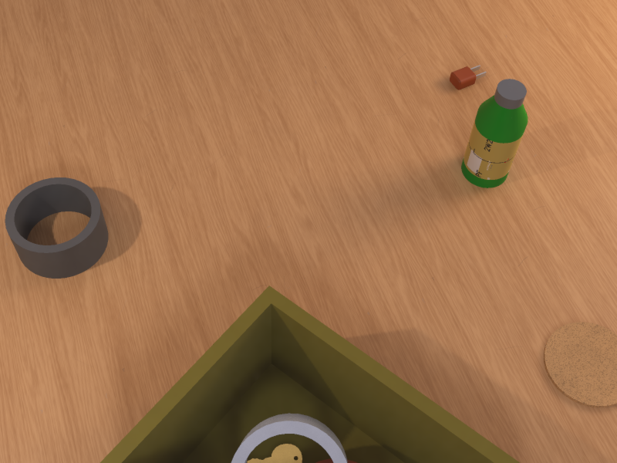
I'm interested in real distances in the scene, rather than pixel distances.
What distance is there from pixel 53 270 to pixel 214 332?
0.174 m

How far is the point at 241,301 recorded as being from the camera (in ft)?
2.688

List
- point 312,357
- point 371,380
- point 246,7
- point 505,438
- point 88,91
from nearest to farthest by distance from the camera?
1. point 371,380
2. point 312,357
3. point 505,438
4. point 88,91
5. point 246,7

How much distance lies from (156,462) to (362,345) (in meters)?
0.234

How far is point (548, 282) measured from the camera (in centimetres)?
84.6

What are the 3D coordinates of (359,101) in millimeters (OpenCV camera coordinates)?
(62, -158, 982)

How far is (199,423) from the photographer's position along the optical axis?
2.292 ft

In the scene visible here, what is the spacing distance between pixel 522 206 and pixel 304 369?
0.332 m

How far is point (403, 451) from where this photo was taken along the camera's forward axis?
71.0 cm

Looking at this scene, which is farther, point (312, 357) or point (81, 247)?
point (81, 247)

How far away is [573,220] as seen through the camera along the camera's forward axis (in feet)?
2.927

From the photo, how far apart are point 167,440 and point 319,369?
0.143 meters

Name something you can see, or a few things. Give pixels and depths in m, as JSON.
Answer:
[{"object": "plug", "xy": [465, 77], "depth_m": 0.989}, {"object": "bottle", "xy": [496, 136], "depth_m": 0.843}]

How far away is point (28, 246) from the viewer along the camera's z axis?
2.593 ft

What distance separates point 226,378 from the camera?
69.3 centimetres

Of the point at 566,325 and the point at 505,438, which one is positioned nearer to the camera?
the point at 505,438

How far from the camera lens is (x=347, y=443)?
73.6 cm

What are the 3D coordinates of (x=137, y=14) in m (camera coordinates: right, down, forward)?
(-0.223, -0.283, 1.056)
